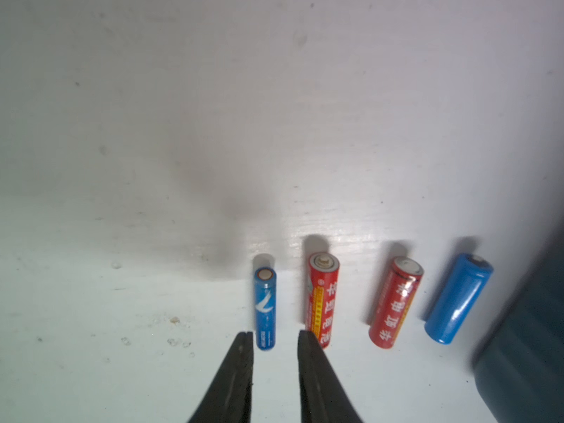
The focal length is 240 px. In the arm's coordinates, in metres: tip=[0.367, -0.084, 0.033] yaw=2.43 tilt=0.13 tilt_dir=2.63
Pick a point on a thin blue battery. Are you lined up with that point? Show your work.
Thin blue battery: pixel (264, 308)
Going straight down, the gripper lands at: (274, 311)
Gap right in the image: about -0.004 m
Gap up in the image: about 0.003 m
Image right, in the arm's axes = (cos(yaw), sin(yaw)) = (cos(2.43), sin(2.43)) = (-0.757, 0.653)
Image up, in the arm's axes = (-sin(yaw), cos(yaw)) = (-0.653, -0.757)
Move = gap right * image right + gap up * image up = -0.004 * (-0.757, 0.653) + 0.003 * (-0.653, -0.757) = (0.001, -0.005) m
New position = tip + move = (0.367, -0.084) + (0.001, -0.005) = (0.368, -0.089) m
Length of the move = sqrt(0.001^2 + (-0.005)^2) = 0.005 m
Lined up (within 0.02 m)? 0.005 < 0.02, so yes
